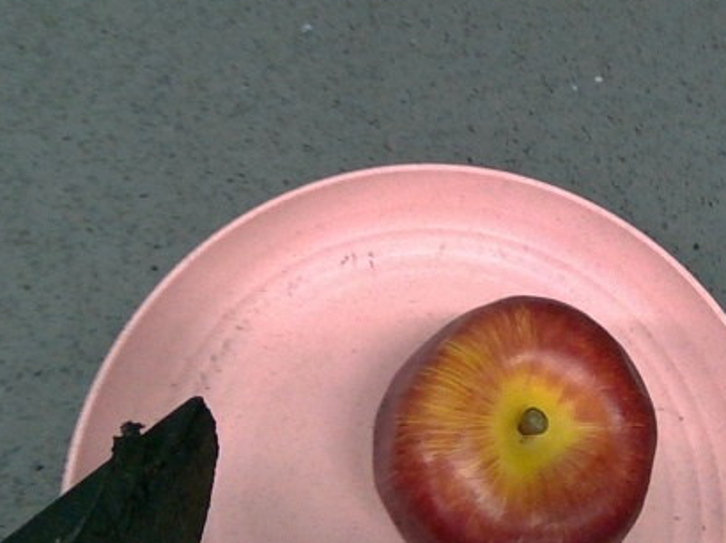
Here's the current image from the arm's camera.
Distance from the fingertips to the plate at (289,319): 16.7cm.
